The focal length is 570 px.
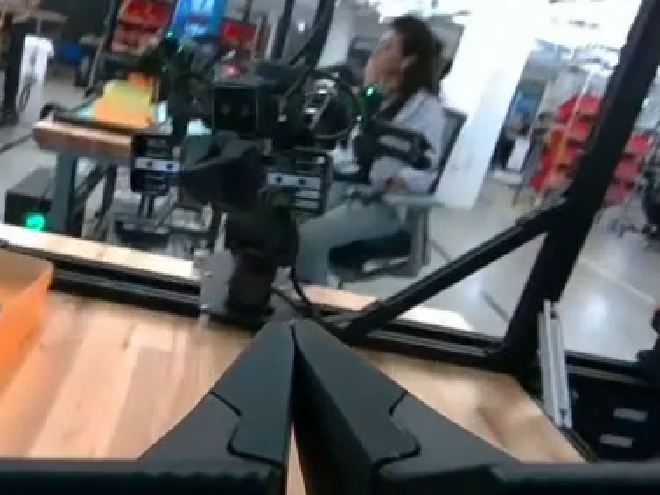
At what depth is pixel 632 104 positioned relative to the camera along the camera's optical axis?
689mm

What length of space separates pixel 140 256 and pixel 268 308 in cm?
23.5

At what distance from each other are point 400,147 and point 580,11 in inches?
160.31

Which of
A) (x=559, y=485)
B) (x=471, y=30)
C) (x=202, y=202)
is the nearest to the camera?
(x=559, y=485)

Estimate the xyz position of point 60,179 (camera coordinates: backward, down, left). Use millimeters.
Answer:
(-1688, -217, 852)

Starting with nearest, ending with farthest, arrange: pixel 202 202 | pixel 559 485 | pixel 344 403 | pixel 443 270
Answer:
pixel 559 485, pixel 344 403, pixel 202 202, pixel 443 270

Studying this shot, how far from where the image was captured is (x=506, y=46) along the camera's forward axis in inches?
200.86

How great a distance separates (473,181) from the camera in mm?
5456

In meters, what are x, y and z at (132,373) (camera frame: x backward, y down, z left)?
(-0.542, 0.126, 0.197)

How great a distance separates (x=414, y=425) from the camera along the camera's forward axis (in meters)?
0.068

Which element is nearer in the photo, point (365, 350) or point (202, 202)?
point (202, 202)

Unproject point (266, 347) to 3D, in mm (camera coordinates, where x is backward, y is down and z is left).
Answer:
(-90, 16, 10)

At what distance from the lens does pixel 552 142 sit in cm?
543.6

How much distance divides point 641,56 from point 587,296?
352.0cm

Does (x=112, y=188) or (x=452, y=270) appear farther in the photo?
(x=112, y=188)

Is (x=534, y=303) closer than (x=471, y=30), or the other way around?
(x=534, y=303)

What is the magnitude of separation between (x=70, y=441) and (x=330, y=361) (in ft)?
1.397

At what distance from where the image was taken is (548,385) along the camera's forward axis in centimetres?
72.8

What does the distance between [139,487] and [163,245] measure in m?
2.723

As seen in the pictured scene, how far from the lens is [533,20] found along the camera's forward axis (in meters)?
5.060

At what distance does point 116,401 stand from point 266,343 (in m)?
0.460

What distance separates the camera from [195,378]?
1.856 feet

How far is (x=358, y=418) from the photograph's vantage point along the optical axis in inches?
2.70
